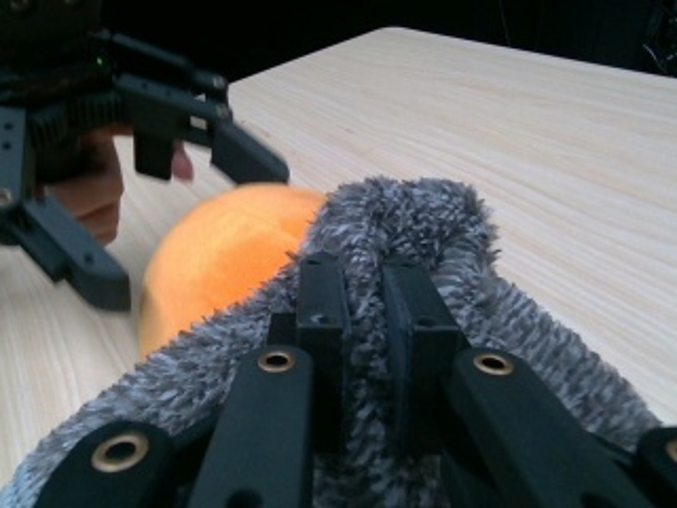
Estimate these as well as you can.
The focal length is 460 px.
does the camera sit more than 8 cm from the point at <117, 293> Yep
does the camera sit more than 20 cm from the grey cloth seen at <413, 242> Nope
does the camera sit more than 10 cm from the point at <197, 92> Yep
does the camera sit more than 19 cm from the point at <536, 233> Yep
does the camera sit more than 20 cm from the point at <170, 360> Nope
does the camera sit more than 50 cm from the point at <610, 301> Nope
